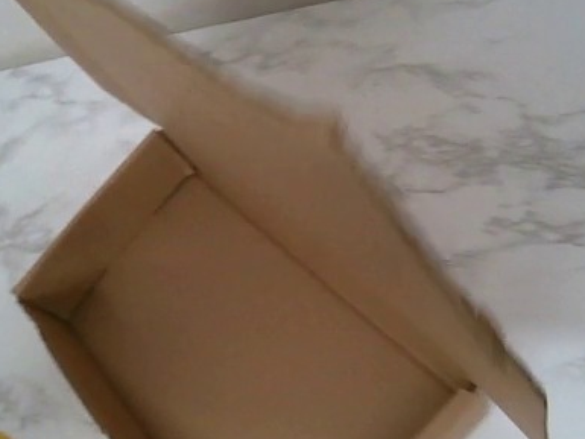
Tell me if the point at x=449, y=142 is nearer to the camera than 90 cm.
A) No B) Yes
B
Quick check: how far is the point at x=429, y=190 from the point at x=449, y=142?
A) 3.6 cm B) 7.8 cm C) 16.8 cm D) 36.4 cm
A
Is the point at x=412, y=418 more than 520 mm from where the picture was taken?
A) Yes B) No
B
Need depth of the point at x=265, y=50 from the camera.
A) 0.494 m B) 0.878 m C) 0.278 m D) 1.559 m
A
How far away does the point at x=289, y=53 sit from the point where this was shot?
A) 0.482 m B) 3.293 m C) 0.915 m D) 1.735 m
A
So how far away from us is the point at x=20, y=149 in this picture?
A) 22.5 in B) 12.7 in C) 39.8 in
A
